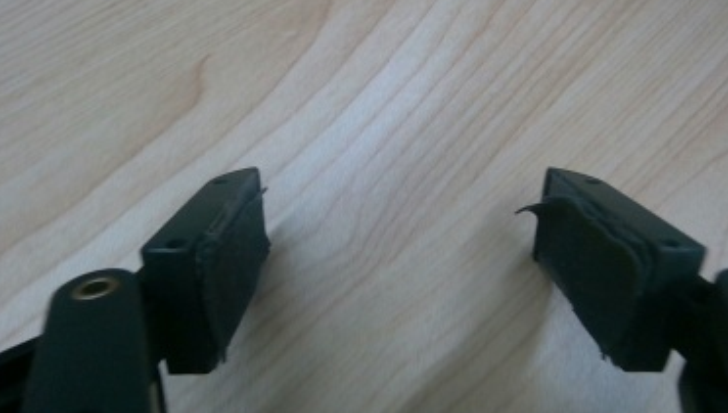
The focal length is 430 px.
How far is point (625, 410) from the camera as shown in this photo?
92 mm

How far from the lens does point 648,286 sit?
0.06 meters

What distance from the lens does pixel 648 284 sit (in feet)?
0.21

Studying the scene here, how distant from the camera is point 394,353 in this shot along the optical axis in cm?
9.8

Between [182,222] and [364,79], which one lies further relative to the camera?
[364,79]

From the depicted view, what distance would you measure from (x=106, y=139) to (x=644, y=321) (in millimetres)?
136

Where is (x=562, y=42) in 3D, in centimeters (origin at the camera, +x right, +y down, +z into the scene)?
(6.6, -5.4, 13.8)

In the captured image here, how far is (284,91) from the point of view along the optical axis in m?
0.13

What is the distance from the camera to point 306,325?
10.0 centimetres

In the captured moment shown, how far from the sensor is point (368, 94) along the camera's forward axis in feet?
0.42

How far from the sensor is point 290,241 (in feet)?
0.36

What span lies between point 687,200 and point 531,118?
47mm

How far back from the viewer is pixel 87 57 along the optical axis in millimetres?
136

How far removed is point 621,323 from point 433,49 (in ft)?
0.33

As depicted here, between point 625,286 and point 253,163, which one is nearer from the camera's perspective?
point 625,286

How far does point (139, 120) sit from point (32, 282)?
0.05 m

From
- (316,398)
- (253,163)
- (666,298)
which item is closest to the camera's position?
(666,298)

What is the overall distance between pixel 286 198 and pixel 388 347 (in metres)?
0.05

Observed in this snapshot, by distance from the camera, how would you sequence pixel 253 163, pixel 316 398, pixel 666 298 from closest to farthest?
pixel 666 298, pixel 316 398, pixel 253 163

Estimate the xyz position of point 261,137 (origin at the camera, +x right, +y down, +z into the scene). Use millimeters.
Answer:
(-30, -20, 123)

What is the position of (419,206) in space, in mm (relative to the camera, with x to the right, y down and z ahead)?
(15, 0, 113)

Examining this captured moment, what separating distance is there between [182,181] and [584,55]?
0.425 feet
